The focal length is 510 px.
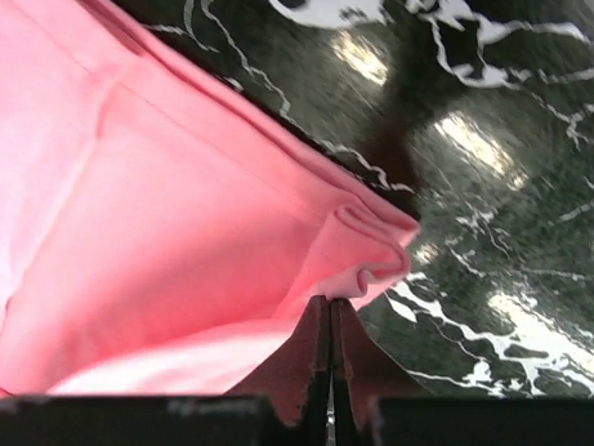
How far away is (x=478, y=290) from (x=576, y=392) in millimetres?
80

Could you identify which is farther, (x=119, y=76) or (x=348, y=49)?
(x=119, y=76)

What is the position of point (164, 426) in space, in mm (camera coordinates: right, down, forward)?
(-9, 13, 33)

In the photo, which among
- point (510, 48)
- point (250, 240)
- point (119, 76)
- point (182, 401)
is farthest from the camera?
point (250, 240)

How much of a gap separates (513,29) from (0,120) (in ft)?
0.58

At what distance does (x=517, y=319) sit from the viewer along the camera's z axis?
0.633 ft

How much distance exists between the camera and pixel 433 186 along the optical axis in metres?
0.16

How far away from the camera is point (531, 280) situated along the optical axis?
177mm

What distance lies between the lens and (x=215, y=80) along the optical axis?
0.16 meters

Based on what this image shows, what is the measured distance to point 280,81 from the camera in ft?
0.50

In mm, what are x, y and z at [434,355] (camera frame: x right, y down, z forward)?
(63, 61, 225)

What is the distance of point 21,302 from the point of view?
296mm

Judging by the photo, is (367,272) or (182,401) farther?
(367,272)

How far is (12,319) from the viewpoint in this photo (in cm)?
31.4

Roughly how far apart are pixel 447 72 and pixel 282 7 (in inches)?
1.87

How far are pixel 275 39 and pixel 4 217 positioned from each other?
16.5cm

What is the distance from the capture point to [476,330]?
0.674 feet

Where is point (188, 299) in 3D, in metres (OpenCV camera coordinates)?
(-0.051, 0.037, 0.244)

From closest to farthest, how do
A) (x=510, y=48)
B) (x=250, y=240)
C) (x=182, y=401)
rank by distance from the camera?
(x=182, y=401), (x=510, y=48), (x=250, y=240)

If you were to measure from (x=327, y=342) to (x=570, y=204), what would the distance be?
0.314 ft

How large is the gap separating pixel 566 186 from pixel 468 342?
0.09 meters

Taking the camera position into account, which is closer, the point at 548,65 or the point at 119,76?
the point at 548,65

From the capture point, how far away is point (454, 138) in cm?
14.8
